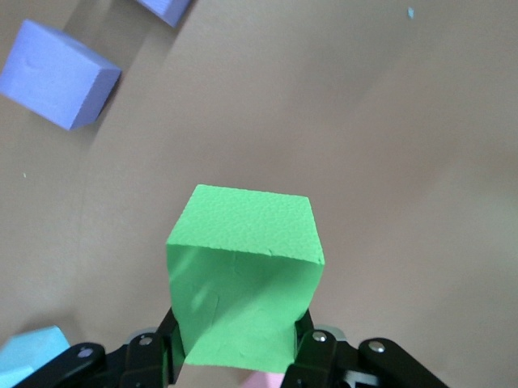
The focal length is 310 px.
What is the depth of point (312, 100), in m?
0.33
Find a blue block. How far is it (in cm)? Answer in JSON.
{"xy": [53, 74], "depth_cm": 24.6}
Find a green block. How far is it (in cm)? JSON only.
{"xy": [245, 255], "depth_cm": 11.3}
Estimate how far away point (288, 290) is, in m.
0.12
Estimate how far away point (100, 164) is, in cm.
33.2
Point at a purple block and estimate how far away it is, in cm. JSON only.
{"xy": [175, 12], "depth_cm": 26.6}
